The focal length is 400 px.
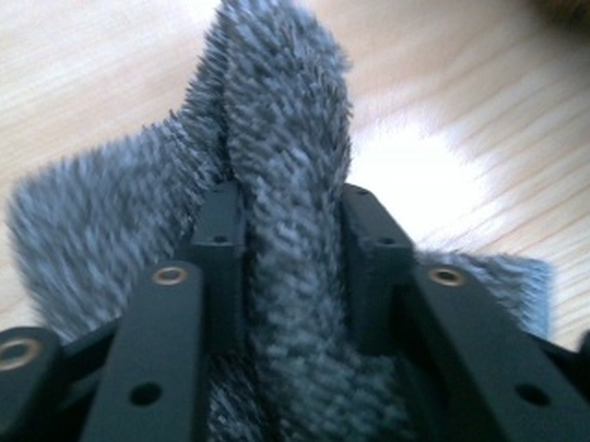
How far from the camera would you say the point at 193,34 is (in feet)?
0.504

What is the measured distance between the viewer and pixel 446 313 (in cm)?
6.4

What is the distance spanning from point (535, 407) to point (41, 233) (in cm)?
10.9

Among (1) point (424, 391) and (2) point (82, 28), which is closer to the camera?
(1) point (424, 391)

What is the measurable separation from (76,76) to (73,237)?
0.080 meters

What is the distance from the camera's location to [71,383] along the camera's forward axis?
59 mm

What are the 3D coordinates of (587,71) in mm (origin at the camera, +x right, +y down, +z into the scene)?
(101, -52, 148)

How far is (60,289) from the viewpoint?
0.097 metres

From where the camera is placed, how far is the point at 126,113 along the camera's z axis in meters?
0.141

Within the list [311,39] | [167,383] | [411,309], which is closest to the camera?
[167,383]

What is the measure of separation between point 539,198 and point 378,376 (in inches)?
3.40

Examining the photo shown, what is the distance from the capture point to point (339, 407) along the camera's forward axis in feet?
0.257

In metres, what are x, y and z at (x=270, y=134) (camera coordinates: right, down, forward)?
(-0.006, -0.020, 0.090)

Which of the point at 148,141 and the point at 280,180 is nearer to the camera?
the point at 280,180

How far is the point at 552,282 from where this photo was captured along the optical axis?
0.121 meters

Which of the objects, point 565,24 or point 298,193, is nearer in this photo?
point 298,193

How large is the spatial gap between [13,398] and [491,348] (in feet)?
0.205

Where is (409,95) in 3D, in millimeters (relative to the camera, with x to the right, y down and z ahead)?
(40, -44, 144)

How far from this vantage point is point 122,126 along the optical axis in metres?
0.139

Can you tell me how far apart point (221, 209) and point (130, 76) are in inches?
3.61

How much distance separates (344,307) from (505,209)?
0.074 meters

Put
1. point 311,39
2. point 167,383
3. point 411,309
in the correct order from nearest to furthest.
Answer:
1. point 167,383
2. point 411,309
3. point 311,39

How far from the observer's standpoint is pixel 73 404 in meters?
0.055
